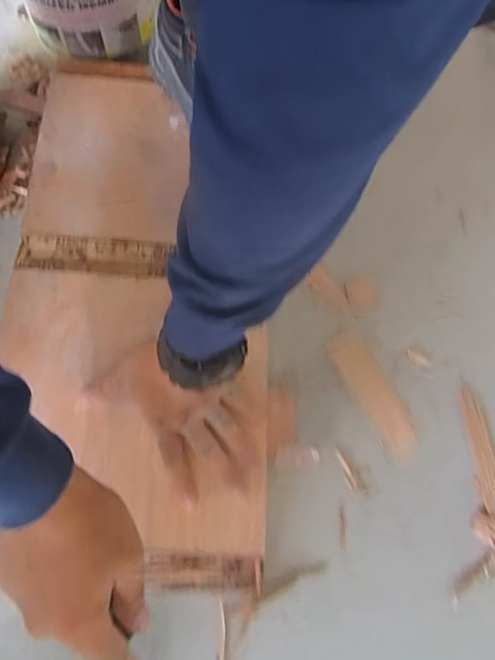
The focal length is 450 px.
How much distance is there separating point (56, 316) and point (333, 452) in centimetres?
31.3

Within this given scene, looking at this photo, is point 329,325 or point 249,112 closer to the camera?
point 249,112

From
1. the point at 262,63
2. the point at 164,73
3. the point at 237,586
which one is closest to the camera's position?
the point at 262,63

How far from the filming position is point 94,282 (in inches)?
18.63

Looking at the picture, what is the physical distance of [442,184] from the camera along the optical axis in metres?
0.561

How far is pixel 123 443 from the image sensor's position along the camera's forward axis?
0.431m

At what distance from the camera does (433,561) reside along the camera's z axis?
0.462 metres

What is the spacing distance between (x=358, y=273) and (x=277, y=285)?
27.2 cm

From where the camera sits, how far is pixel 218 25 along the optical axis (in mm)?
170

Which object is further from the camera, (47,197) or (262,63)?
(47,197)

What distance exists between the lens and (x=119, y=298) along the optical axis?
1.542 feet

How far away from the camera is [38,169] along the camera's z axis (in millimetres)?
483

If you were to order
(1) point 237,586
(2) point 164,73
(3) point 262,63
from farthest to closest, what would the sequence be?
(2) point 164,73 → (1) point 237,586 → (3) point 262,63

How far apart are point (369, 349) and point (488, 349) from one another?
13.4 cm

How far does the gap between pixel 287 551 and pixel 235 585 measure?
0.054 metres

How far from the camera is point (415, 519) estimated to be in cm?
47.1

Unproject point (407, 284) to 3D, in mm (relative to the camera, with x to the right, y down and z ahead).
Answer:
(182, -54, 526)

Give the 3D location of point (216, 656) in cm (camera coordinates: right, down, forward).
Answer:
(-2.9, 28.4, 43.2)

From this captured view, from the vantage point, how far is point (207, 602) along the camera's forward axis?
441 mm

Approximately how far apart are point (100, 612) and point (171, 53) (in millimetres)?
484

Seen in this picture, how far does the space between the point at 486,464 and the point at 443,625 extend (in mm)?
149

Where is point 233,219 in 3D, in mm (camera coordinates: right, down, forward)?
(-8, -58, 229)
